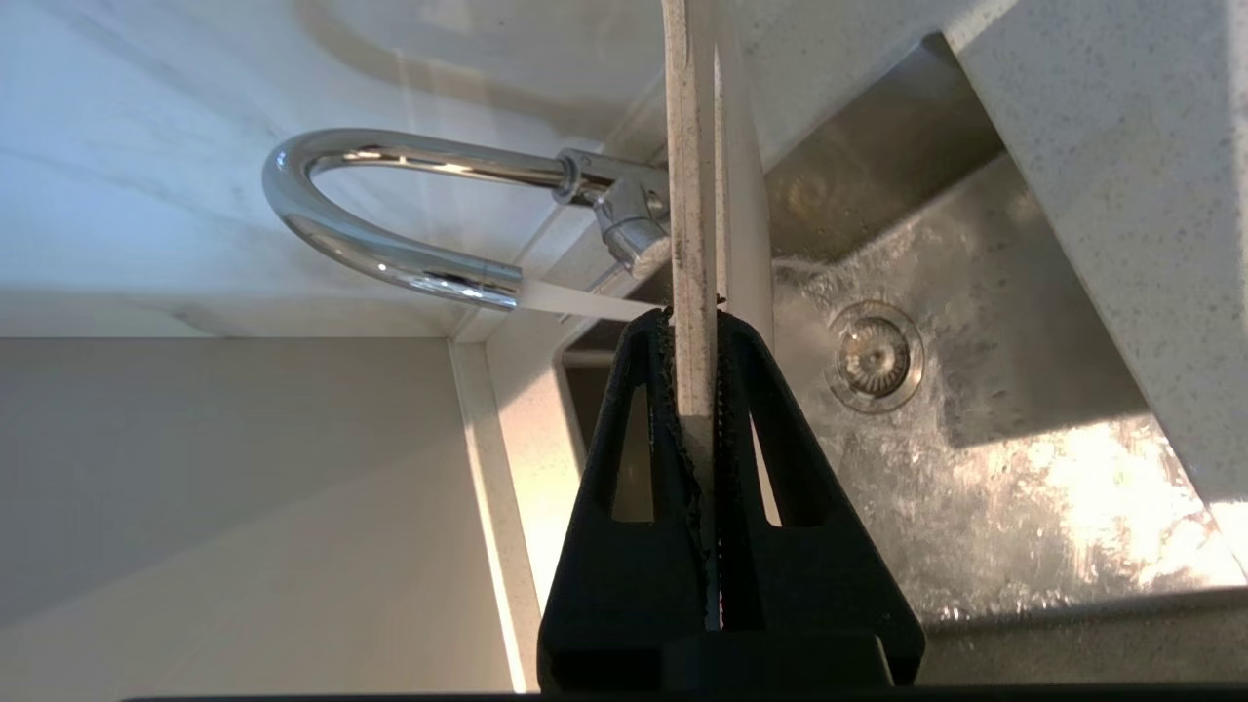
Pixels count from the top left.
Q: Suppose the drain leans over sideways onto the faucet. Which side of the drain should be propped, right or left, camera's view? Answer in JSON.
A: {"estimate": "left"}
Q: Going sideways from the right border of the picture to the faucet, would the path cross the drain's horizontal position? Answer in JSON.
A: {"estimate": "yes"}
